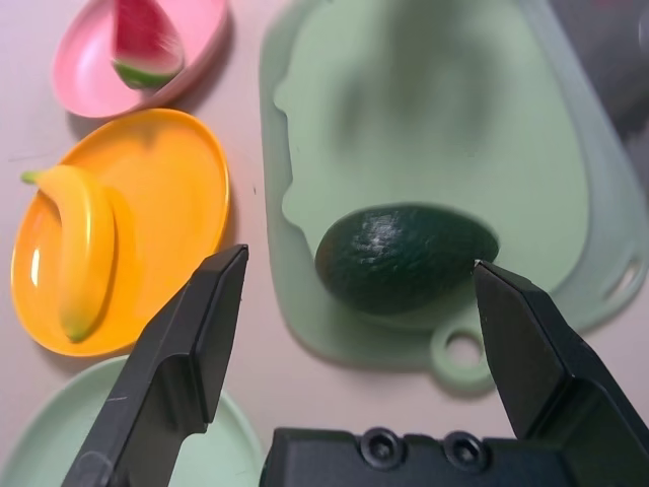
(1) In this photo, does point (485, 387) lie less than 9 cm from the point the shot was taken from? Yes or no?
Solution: No.
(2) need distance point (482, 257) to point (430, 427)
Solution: 9.0 cm.
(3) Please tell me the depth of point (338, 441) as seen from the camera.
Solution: 6.0 cm.
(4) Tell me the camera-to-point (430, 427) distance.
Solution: 20.2 cm.
